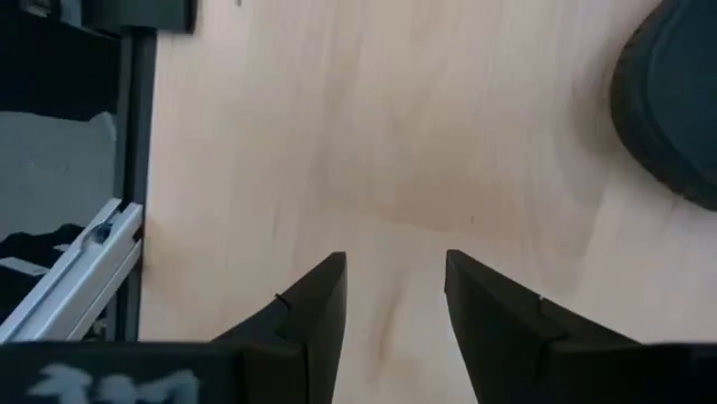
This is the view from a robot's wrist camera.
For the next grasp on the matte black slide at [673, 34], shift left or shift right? Right.
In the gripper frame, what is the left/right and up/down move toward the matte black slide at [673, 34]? 8.3 cm to the right, 6.5 cm up.
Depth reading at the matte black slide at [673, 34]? ~10.8 cm.
